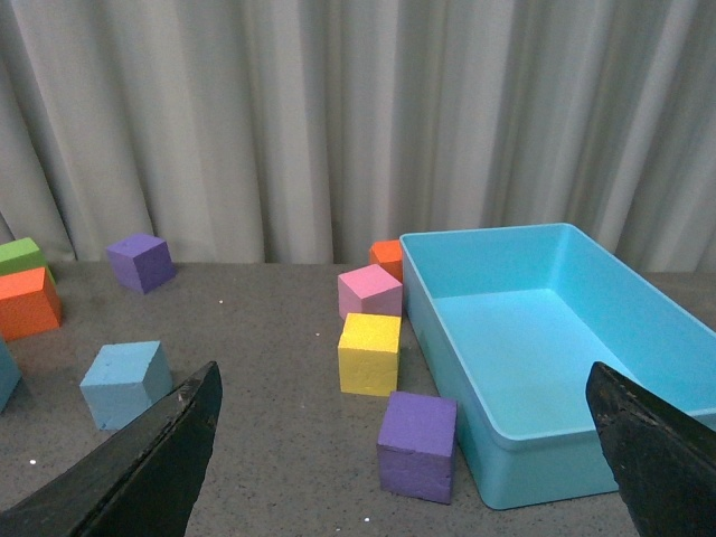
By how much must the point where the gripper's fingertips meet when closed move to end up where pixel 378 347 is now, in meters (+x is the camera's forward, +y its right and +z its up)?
(0.330, 0.012, -0.048)

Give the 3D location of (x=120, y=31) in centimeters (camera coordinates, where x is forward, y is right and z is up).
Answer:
(57.0, -30.8, 31.3)

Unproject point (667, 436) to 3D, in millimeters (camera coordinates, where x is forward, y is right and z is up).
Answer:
(76, 53, -28)

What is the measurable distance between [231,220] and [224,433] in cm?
35.1

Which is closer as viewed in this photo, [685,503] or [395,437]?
[685,503]

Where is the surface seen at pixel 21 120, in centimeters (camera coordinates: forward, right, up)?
(61.8, -47.2, 21.6)

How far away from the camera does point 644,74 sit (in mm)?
586

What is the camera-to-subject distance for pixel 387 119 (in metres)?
0.62

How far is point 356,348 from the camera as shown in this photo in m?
0.43

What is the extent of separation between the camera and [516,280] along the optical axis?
626 millimetres

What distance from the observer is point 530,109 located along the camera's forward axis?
2.106 feet

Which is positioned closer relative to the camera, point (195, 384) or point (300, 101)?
point (195, 384)

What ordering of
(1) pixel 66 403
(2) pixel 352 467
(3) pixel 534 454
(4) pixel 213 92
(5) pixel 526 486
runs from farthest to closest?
(4) pixel 213 92 > (1) pixel 66 403 > (2) pixel 352 467 > (5) pixel 526 486 > (3) pixel 534 454

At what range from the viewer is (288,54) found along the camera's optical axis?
563mm

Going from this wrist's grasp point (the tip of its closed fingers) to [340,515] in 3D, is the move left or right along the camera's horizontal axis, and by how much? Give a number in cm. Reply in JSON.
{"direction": "left", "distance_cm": 2.2}

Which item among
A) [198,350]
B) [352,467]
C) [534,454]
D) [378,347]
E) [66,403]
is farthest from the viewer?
[198,350]

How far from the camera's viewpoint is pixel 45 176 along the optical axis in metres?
0.67

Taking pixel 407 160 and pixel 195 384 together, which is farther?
pixel 407 160

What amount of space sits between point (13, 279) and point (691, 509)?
69.5 cm

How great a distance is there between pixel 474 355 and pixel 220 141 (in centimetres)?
43.9

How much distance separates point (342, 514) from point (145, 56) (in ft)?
1.94

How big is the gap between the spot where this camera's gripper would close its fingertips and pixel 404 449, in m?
0.26

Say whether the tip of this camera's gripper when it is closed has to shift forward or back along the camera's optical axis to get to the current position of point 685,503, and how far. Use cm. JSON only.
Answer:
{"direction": "back", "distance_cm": 2.7}

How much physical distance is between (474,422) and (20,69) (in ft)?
2.33

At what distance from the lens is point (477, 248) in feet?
1.94

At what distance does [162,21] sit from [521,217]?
0.58 meters

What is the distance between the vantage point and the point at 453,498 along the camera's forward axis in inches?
14.29
